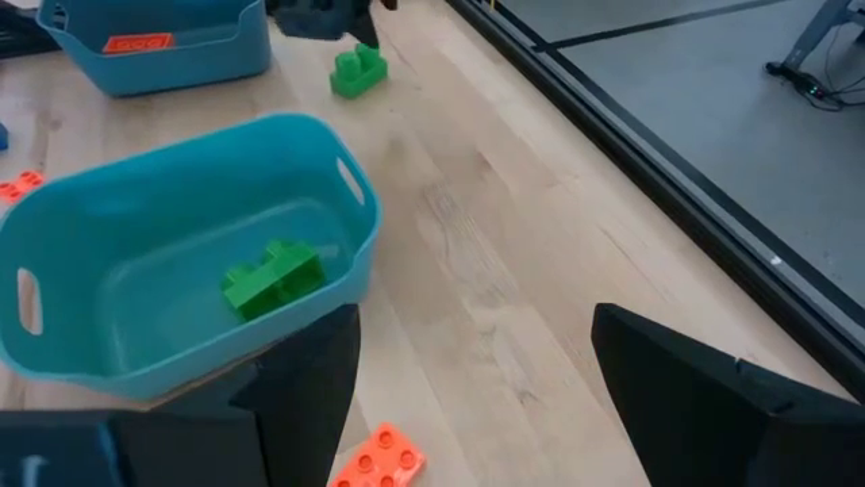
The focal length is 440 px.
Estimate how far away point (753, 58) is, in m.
2.237
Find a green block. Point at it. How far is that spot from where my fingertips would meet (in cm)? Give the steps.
Where the fingertips would meet: at (478, 321), depth ≈ 10.9 cm
Green block: at (361, 65), depth ≈ 46.7 cm
Forward = object depth − fingertip depth = 46.7 − 10.9 = 35.8 cm
Right of the fingertips ≈ -8.9 cm
Down from the fingertips ≈ -21.1 cm
Distance = √(forward² + right² + down²) = √(35.8² + (-8.9)² + (-21.1)²) = 42.5 cm
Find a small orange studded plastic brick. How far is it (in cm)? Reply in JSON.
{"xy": [388, 460], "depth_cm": 23.7}
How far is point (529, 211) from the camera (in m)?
0.379
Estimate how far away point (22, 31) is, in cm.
48.7
